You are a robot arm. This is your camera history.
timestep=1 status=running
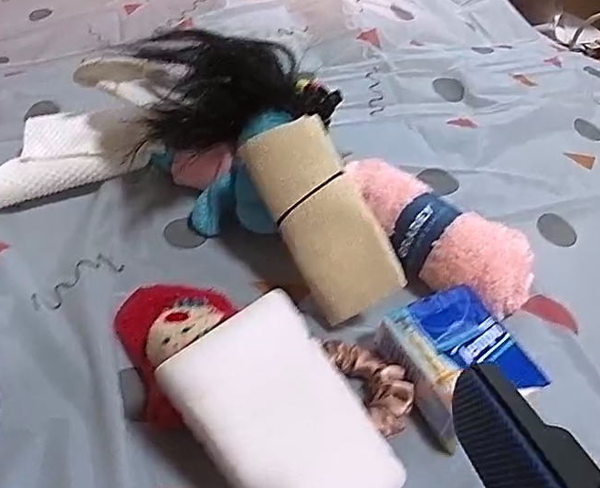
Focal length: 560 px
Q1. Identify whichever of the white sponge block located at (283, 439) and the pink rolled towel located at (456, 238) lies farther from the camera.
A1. the pink rolled towel

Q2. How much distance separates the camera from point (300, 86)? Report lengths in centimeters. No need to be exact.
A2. 35cm

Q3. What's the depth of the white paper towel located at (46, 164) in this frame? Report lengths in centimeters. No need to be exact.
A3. 33cm

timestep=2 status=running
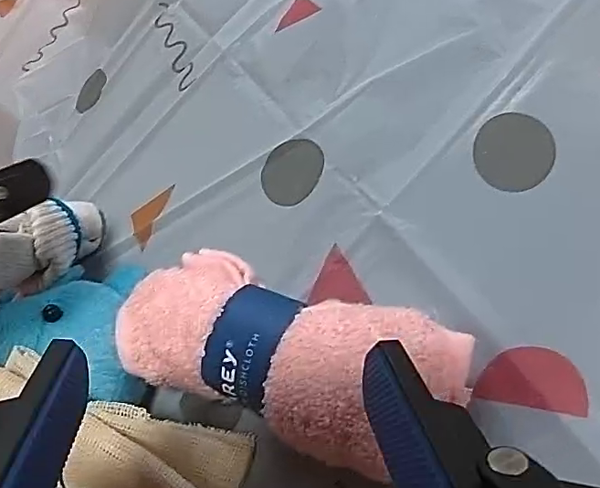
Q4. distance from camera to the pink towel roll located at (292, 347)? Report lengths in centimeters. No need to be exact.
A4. 17cm

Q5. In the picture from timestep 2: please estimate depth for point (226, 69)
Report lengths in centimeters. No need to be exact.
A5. 27cm

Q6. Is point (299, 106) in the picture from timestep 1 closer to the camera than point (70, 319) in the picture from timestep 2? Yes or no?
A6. no

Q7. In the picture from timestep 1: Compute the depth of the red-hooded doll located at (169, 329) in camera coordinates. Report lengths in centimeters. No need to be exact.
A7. 24cm

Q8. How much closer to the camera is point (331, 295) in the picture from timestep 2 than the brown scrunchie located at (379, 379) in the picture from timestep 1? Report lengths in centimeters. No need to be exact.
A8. 4cm

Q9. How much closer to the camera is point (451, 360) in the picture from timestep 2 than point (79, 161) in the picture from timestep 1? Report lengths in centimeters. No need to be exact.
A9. 18cm

